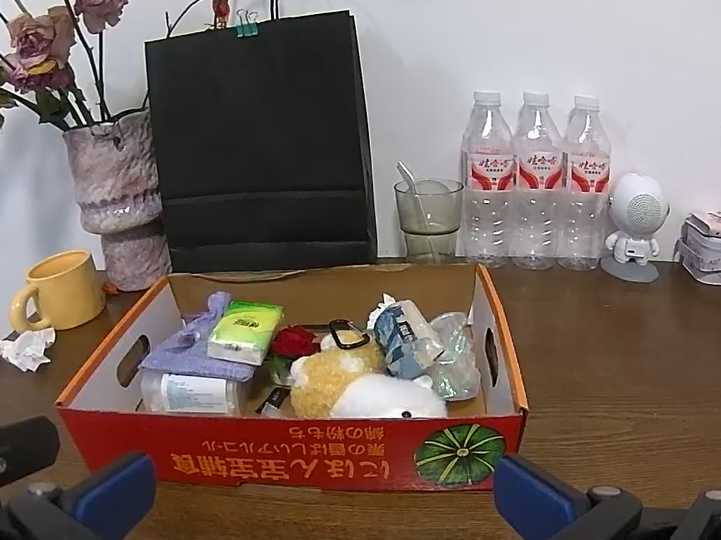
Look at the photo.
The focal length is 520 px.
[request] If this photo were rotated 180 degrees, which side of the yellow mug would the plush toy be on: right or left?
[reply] Left
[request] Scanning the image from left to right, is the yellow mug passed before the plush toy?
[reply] Yes
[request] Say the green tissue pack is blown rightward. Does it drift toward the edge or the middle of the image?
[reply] The middle
